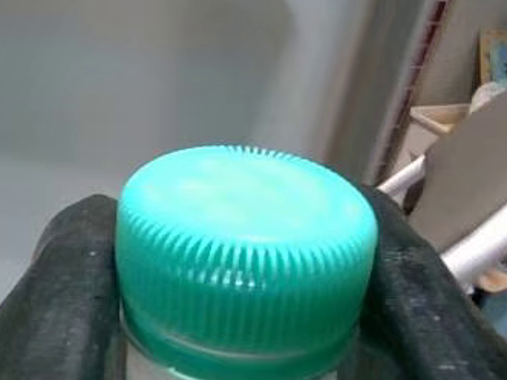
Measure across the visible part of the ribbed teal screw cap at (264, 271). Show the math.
Real span ≈ 2.8 cm
Edges: (117, 246), (364, 288)
Span in the image = sqrt((364 - 117)^2 + (288 - 246)^2) = 251 px
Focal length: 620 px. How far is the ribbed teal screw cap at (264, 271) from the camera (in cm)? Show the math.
Distance from the camera = focal length * real span / span in the image = 620 * 2.8 / 251 = 6.9 cm
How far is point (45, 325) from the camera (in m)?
0.061
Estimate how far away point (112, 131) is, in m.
0.307
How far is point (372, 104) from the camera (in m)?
0.234
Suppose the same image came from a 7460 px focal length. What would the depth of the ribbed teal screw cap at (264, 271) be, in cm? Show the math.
Distance from the camera = focal length * real span / span in the image = 7460 * 2.8 / 251 = 83.2 cm
